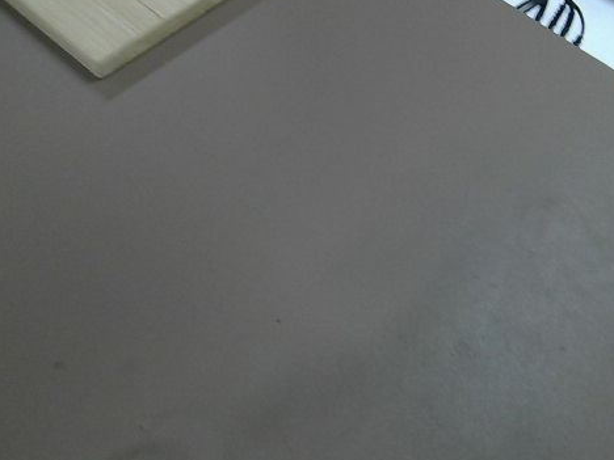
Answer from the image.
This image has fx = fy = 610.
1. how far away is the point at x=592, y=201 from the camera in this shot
0.423 m
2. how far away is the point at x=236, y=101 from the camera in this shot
0.443 m
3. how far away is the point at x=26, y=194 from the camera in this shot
0.392 m
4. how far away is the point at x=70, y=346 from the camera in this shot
0.346 m
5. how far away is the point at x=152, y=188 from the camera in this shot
0.402 m
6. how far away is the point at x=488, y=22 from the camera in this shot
0.504 m
